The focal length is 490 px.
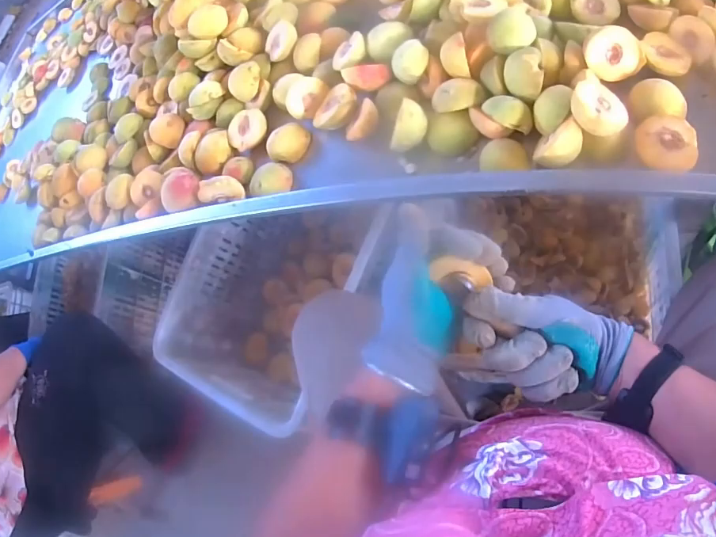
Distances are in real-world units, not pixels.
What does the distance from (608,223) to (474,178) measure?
0.354 meters

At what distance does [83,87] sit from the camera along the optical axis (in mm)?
1080

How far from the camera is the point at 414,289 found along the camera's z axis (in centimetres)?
39.2

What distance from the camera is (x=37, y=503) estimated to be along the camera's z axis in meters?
0.847

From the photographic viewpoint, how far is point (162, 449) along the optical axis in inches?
43.78

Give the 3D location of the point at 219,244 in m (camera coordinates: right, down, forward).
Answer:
(-0.261, -0.051, 0.896)

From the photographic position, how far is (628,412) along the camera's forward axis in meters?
0.343

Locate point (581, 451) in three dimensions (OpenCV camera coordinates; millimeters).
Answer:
(159, 127, 303)

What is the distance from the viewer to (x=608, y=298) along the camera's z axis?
2.125 feet

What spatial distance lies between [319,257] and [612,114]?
655 mm

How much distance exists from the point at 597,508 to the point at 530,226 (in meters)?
0.579

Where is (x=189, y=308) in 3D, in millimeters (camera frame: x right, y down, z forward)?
(-315, 64, 867)

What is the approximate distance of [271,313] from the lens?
1.031m

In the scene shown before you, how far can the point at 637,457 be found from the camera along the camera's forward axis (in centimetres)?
29.3

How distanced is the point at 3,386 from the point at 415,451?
0.882 metres

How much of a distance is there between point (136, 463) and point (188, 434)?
0.660ft

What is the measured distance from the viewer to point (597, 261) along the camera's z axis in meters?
0.668
